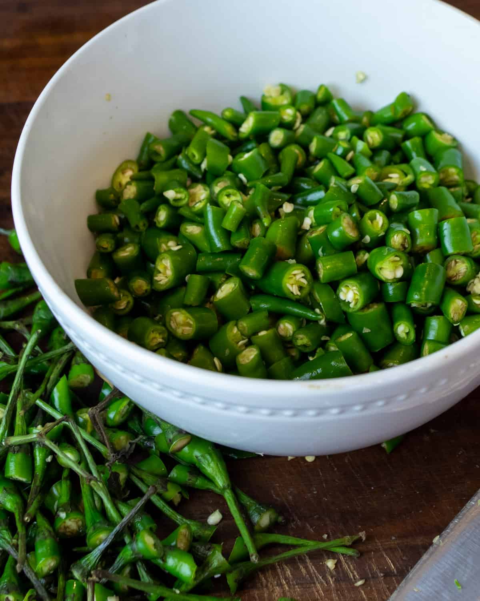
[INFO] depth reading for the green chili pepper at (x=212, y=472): 11.2 in
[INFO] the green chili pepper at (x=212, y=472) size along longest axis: 2.0 in
